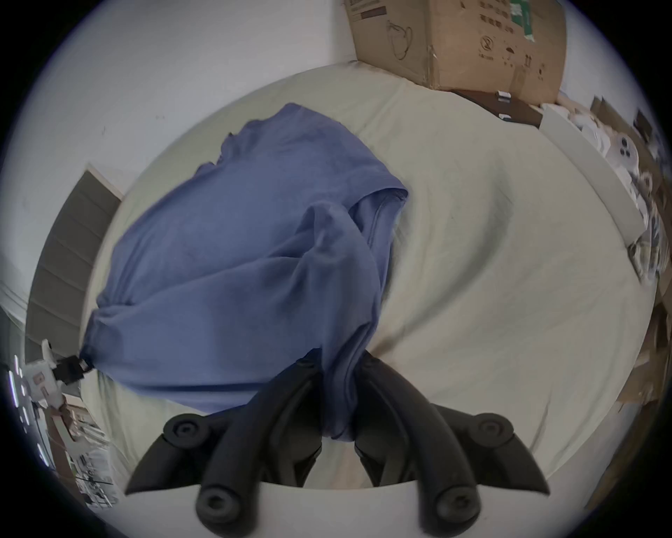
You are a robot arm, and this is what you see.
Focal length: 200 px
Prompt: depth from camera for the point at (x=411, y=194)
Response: roughly 15.7 cm

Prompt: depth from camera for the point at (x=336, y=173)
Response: roughly 18.6 cm

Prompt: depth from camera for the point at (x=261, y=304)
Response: roughly 15.1 cm

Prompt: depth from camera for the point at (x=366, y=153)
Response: roughly 18.3 cm

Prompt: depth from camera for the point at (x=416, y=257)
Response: roughly 13.4 cm

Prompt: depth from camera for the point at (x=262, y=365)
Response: roughly 13.2 cm

